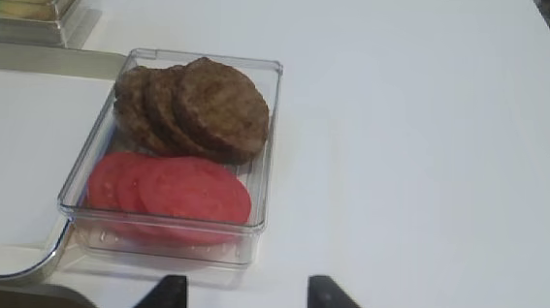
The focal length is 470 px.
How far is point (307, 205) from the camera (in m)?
0.365
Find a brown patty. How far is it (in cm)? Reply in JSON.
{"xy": [220, 107], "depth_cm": 37.0}
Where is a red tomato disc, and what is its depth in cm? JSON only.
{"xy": [192, 188], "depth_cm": 33.4}
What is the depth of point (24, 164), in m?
0.377
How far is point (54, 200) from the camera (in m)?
0.354
